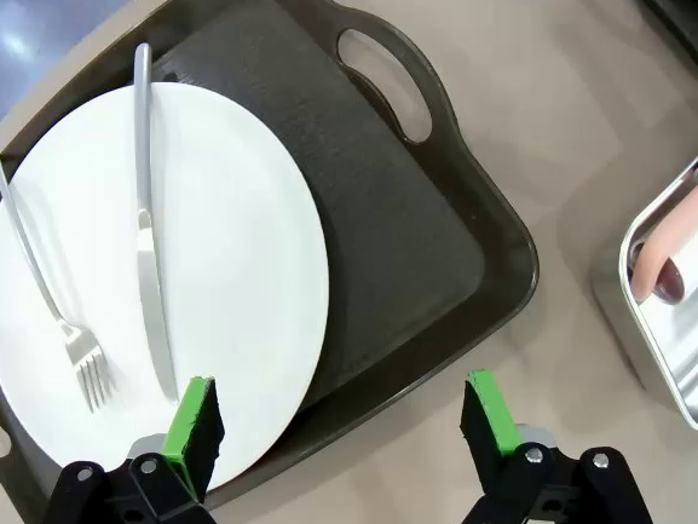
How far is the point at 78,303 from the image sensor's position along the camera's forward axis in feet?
0.806

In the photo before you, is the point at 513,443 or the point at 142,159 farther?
the point at 142,159

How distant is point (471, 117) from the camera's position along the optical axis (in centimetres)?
24.7

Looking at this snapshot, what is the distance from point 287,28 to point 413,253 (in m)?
0.170

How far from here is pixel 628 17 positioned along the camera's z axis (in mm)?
245

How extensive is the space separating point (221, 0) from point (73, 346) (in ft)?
0.836

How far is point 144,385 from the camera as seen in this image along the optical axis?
23.8 centimetres

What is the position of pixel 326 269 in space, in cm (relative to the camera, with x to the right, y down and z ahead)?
(-1.1, 0.4, 21.9)

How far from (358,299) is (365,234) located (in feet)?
0.119

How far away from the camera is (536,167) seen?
240 mm

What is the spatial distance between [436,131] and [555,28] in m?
0.130

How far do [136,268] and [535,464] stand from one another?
0.235 m

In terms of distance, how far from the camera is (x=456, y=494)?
0.735 feet

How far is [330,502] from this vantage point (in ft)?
0.753

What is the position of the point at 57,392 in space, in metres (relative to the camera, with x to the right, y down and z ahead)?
(-0.193, 0.087, 0.238)

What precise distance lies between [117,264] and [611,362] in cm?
30.4

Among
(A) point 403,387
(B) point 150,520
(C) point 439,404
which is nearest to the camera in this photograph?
(B) point 150,520

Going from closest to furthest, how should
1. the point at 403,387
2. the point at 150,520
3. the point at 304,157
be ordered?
the point at 150,520 < the point at 403,387 < the point at 304,157

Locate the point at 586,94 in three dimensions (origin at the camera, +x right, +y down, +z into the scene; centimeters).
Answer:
(15.4, -10.7, 24.2)

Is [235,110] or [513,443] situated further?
[235,110]

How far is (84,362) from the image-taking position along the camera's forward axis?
0.241 metres

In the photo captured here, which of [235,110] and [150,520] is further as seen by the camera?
[235,110]

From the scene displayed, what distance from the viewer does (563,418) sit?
0.223 m
